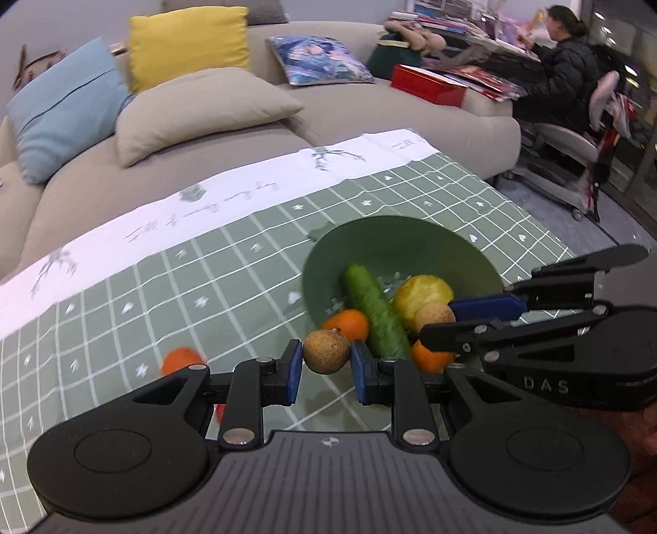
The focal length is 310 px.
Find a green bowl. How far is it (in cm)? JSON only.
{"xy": [395, 247], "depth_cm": 34.5}
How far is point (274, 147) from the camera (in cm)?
61.4
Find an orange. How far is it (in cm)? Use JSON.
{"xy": [352, 323], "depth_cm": 25.6}
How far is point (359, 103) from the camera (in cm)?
82.7
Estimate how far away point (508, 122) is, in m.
1.02
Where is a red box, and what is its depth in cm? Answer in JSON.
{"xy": [418, 82], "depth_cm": 91.3}
